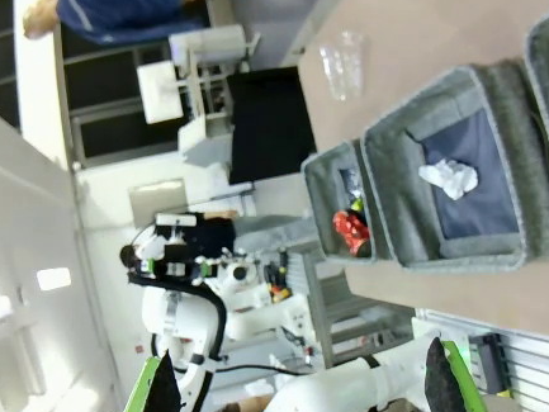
Along the viewing direction, how far away is the spot at pixel (154, 90)?
(A) 8.9 metres
(B) 4.7 metres
B

What's the distance from my viewpoint to the spot at pixel (28, 216)?
(A) 5.4 metres
(B) 3.8 metres
B

nearer the camera? the spot at pixel (190, 57) or the spot at pixel (133, 355)
(A) the spot at pixel (133, 355)
(B) the spot at pixel (190, 57)
B

What is the distance between the camera and the spot at pixel (93, 284)?
(A) 11.7 metres
(B) 25.0 metres
(C) 5.5 metres
C

If I drew a straight line from the spot at pixel (93, 284) to the spot at pixel (154, 90), how long would it be?
(A) 2.5 metres
(B) 0.6 metres
(C) 1.2 metres
A

Between the spot at pixel (455, 332) and the spot at pixel (190, 57), what's the distance?
(A) 4.3 metres
(B) 17.8 metres
(C) 8.7 metres
A

I wonder if the spot at pixel (127, 112) is further away from the camera than the spot at pixel (455, 332).
(A) Yes
(B) No
A

